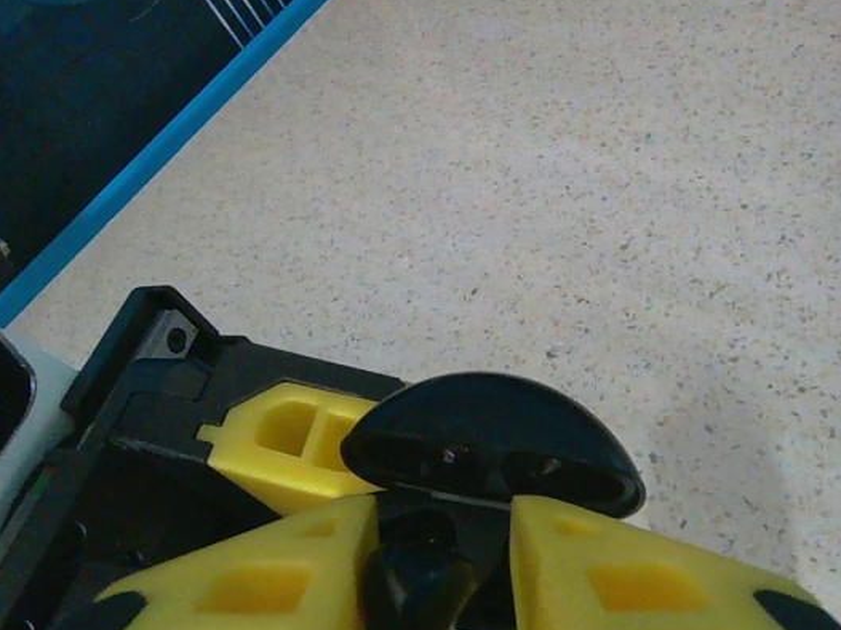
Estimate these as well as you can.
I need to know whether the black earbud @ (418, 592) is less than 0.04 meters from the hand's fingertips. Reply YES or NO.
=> YES.
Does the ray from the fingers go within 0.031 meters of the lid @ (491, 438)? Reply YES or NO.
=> YES.
